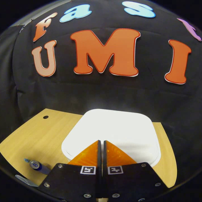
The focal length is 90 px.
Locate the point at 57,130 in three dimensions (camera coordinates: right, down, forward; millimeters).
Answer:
(-309, 235, 555)

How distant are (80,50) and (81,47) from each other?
0.018m

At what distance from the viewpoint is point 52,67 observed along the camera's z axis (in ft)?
1.743

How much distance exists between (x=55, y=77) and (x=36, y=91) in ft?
1.199

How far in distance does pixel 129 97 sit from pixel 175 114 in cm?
36.6

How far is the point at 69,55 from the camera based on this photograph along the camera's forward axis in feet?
1.511

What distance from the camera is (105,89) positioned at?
21.03 inches

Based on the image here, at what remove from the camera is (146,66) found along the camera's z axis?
0.385 metres

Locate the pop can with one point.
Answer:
[37,166]

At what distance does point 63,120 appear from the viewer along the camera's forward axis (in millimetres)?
665

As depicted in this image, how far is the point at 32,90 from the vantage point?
70.9 centimetres

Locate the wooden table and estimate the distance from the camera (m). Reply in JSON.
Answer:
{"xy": [44, 137], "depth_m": 0.491}

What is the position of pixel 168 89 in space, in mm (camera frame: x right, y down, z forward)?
(378, -79, 401)

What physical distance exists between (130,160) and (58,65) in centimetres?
65.1

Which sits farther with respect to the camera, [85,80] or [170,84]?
[85,80]

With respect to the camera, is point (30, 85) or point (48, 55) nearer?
point (48, 55)

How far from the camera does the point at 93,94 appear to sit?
0.579m

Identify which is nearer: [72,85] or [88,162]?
[88,162]

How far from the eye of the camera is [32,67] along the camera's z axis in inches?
22.81
